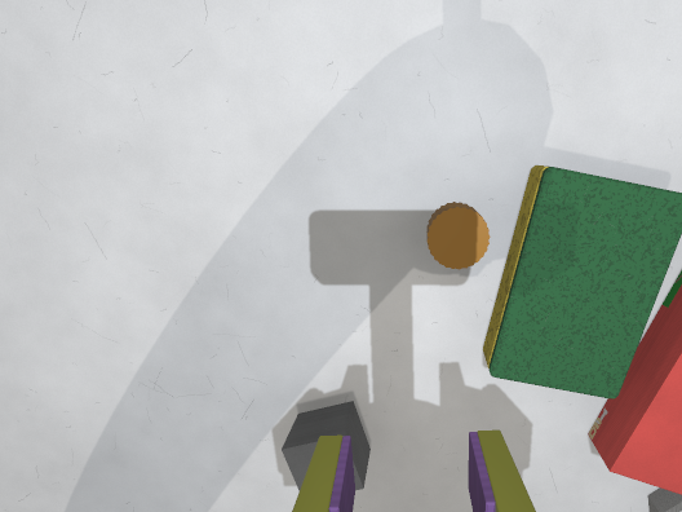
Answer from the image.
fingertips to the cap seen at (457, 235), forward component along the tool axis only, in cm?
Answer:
10.8
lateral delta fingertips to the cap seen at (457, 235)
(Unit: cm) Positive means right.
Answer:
2.5
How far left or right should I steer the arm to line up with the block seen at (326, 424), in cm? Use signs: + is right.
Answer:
-4.6
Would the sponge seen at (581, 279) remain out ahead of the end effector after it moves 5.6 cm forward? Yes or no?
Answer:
Yes.
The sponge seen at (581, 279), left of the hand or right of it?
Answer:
right
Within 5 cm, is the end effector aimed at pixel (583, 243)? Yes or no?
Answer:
No.
